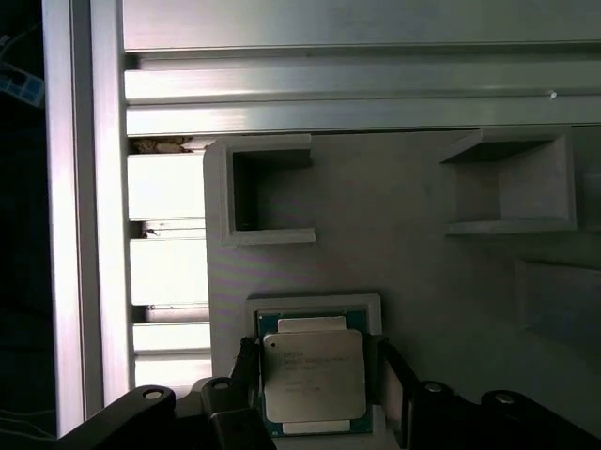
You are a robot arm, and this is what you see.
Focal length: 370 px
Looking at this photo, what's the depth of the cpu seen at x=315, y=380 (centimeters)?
15.3 centimeters
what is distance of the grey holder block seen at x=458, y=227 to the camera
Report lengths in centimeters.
15.3 centimeters
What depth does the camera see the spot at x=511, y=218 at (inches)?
6.3 inches
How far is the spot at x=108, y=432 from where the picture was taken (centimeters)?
8.3 centimeters
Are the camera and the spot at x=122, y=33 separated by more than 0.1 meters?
Yes
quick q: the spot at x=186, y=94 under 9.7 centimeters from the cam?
No
